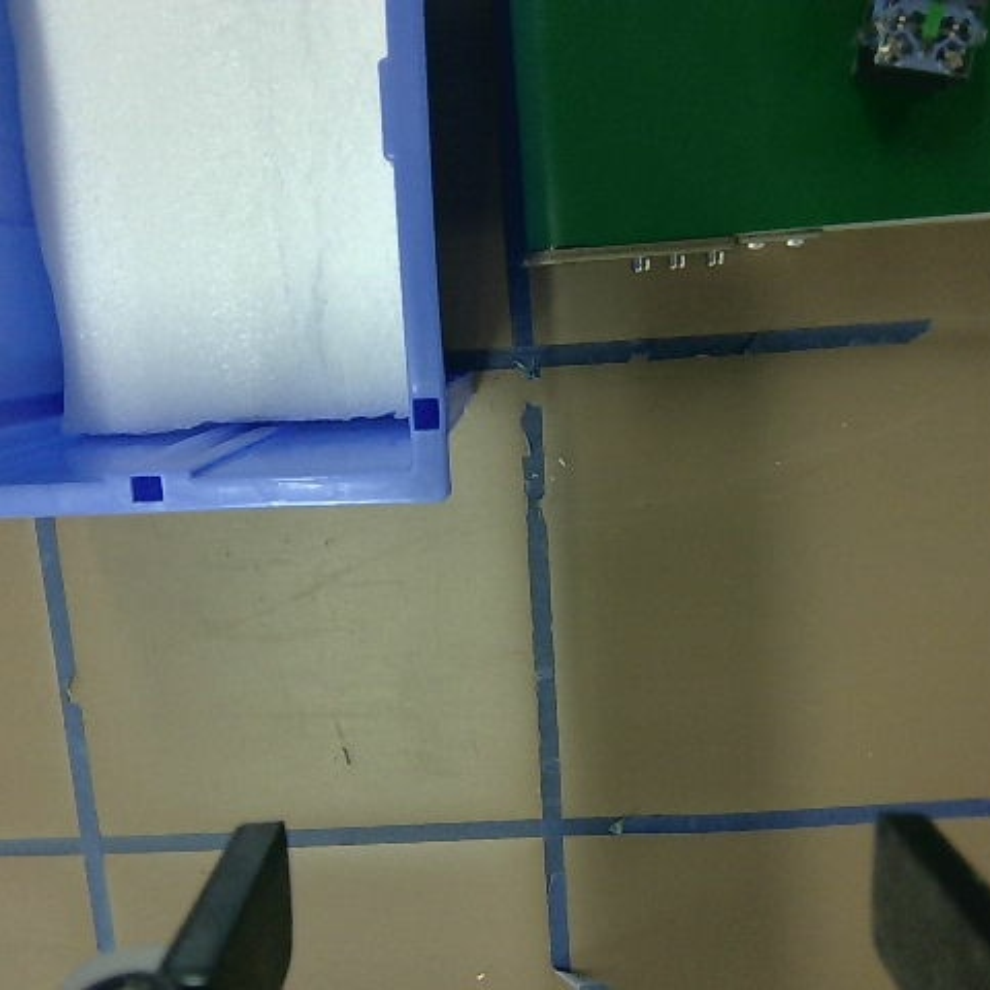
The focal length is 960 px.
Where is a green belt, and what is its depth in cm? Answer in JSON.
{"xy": [720, 122], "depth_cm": 35.4}
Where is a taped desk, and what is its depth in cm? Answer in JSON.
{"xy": [764, 576], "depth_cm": 46.1}
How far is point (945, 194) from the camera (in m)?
0.357
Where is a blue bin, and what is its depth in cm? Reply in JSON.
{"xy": [145, 489], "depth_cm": 31.9}
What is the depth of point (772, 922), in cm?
49.6
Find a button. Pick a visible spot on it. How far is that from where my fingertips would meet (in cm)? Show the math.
Where the fingertips would meet: at (572, 841), depth ≈ 16.0 cm
Button: at (918, 36), depth ≈ 34.5 cm
Ahead = object depth − fingertip depth = 34.5 − 16.0 = 18.5 cm
Right of the fingertips ≈ 13.9 cm
Down from the fingertips ≈ -22.5 cm
Distance = √(ahead² + right² + down²) = √(18.5² + 13.9² + (-22.5)²) = 32.3 cm
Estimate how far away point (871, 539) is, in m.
0.456
